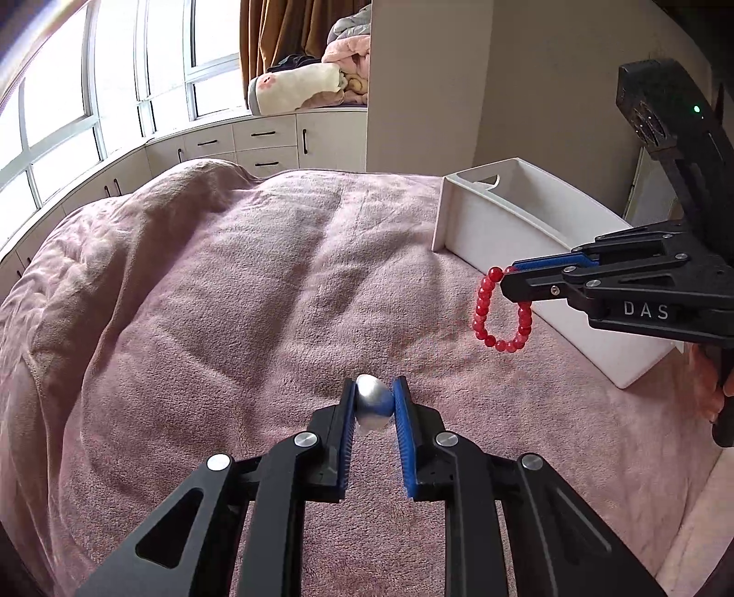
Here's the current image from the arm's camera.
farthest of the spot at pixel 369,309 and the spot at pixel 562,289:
spot at pixel 369,309
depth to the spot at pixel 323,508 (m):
0.150
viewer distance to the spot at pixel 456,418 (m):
0.199
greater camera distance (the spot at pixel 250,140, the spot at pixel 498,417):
spot at pixel 250,140
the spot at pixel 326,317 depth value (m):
0.257
